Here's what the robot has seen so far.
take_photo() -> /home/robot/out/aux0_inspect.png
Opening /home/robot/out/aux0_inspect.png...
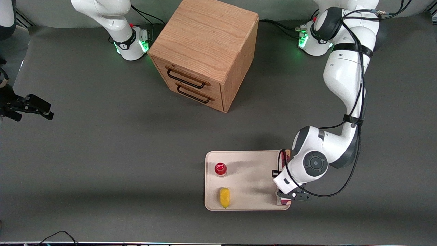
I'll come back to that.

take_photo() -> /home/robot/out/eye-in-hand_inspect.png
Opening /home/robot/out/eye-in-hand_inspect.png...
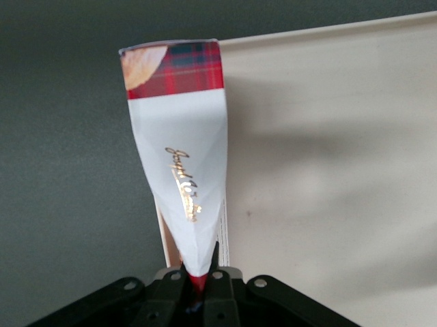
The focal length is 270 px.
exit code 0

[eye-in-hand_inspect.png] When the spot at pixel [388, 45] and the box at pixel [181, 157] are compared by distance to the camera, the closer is the box at pixel [181, 157].
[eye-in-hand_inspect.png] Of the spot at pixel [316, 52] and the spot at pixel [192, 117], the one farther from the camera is the spot at pixel [316, 52].
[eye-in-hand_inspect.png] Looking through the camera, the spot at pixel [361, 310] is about 8.9 inches away.
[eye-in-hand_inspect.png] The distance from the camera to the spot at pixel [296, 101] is 8.0 inches.
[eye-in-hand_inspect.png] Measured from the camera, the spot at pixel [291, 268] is 8.6 inches away.
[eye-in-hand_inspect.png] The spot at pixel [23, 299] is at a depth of 8.6 inches.
